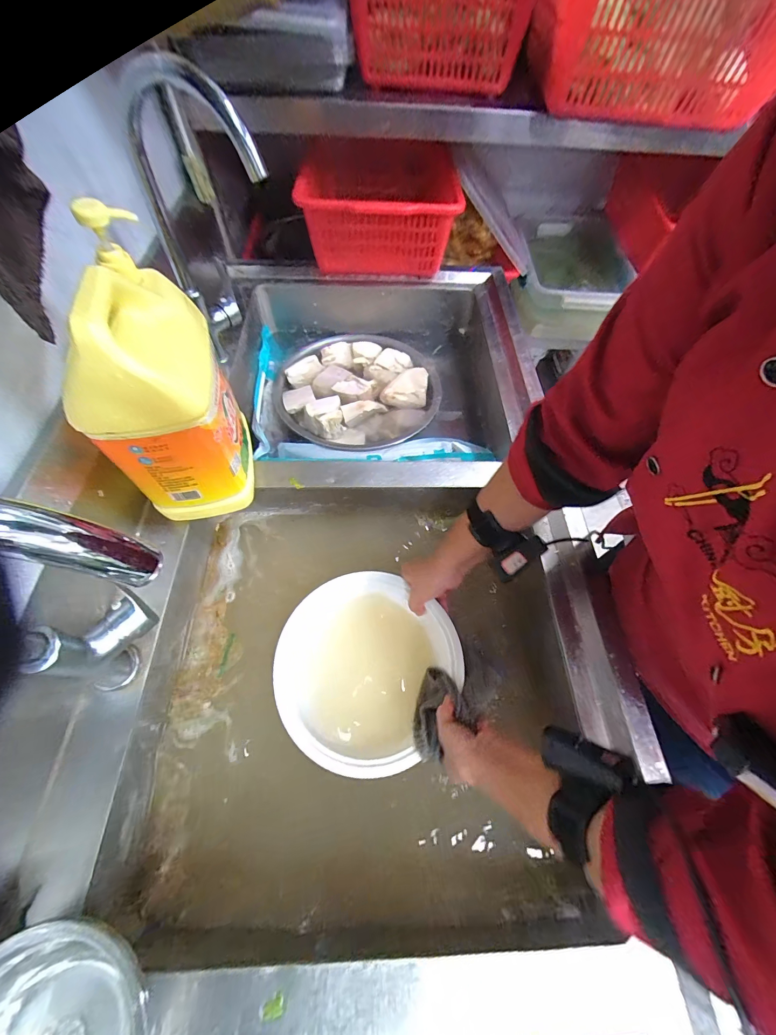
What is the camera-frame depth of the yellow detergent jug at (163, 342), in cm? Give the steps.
Opposite edges: (72, 201), (198, 520)
True size across the line of sight ≈ 41.7 cm
Size in the image = √((198 − 72)² + (520 − 201)²) = 343 px
Focal length ≈ 360 px
Distance from the camera = focal length × true size ÷ size in the image = 360 × 41.7 ÷ 343 = 43.8 cm
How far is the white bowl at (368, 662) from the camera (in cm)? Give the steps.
Opposite edges: (368, 571), (368, 779)
True size across the line of sight ≈ 29.8 cm
Size in the image = 779 − 571 = 208 px
Distance from the camera = focal length × true size ÷ size in the image = 360 × 29.8 ÷ 208 = 51.6 cm
